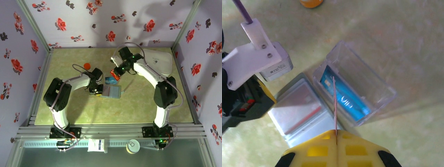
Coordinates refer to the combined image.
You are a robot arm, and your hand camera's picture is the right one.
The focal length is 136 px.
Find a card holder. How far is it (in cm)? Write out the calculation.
Location: (295, 112)
Endpoints: (278, 130), (321, 100)
Span in the image = √((321 - 278)² + (130 - 100)²) = 52 px
Real span ≈ 10.0 cm
Depth = focal length × real span / span in the image = 136 × 10.0 / 52 = 26.2 cm
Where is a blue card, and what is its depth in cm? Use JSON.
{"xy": [347, 98], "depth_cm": 20.4}
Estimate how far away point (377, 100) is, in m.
0.229
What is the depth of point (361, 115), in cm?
19.9
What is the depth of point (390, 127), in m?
0.222
